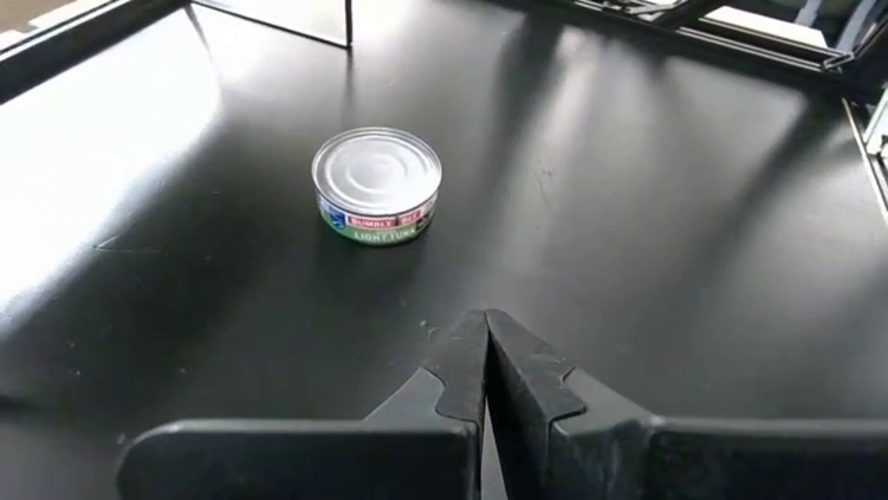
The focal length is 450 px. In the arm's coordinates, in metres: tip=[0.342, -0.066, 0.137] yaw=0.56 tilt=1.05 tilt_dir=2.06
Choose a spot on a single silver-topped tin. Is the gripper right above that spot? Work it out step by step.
Single silver-topped tin: pixel (375, 175)
Where the gripper would land: (434, 481)
Offset right in the image: about -0.046 m
Offset up in the image: about 0.177 m
Image right, in the arm's axes = (cos(yaw), sin(yaw)) = (cos(0.56), sin(0.56)) = (0.847, 0.531)
Image up, in the arm's axes = (-sin(yaw), cos(yaw)) = (-0.531, 0.847)
Move = offset right * image right + offset up * image up = -0.046 * (0.847, 0.531) + 0.177 * (-0.531, 0.847) = (-0.133, 0.125) m
Goal = tip + move = (0.342, -0.066) + (-0.133, 0.125) = (0.209, 0.059) m
Length of the move = sqrt((-0.133)^2 + 0.125^2) = 0.183 m
Lined up (within 0.02 m)? 0.183 >= 0.02, so no
